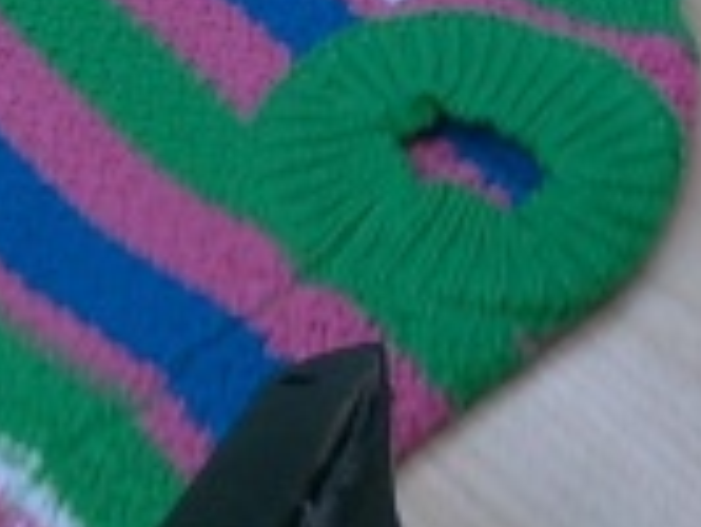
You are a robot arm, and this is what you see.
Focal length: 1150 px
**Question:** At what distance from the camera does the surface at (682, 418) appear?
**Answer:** 167 mm

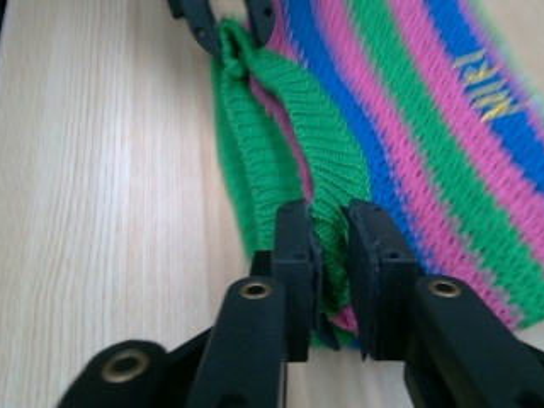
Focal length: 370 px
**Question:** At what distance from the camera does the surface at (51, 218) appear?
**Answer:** 142 mm

